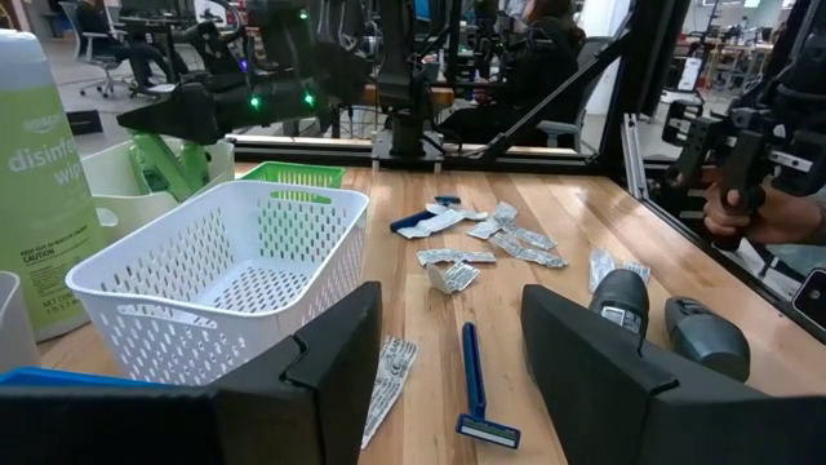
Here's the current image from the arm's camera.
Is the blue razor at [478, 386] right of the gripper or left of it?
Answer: right
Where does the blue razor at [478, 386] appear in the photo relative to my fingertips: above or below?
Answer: below
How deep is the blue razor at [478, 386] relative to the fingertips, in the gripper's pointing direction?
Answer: about 5.0 inches
